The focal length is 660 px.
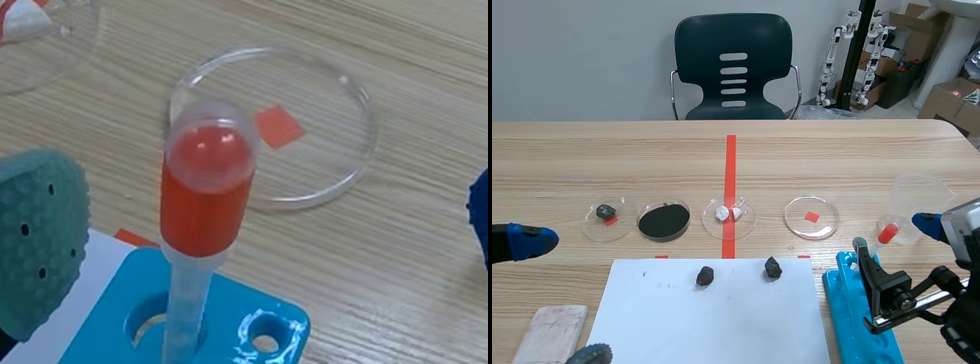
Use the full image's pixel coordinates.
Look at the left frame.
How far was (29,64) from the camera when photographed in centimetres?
31.0

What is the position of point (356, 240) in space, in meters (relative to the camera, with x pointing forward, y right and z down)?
(0.265, 0.046, 0.024)

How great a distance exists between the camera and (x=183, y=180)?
88mm

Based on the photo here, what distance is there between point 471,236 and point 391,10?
146mm

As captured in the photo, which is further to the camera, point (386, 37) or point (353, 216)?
point (386, 37)

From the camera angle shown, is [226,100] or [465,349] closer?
[465,349]

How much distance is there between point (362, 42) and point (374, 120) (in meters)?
0.054

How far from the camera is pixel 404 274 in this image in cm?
25.6

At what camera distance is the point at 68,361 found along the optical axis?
156 millimetres

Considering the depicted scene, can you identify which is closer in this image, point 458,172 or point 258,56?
point 458,172

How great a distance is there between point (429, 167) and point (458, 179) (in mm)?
14

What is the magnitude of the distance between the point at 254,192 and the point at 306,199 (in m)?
0.022

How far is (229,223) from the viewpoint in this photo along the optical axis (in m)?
0.098

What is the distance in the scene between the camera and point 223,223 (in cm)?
9.7

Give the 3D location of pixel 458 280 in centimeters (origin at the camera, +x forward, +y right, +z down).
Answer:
(25.5, 8.5, 3.9)

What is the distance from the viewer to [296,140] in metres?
0.293

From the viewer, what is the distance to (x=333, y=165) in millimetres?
285

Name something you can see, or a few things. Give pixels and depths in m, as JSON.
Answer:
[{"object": "empty petri dish", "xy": [274, 125], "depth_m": 0.297}, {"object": "dropper", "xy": [201, 194], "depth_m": 0.089}]
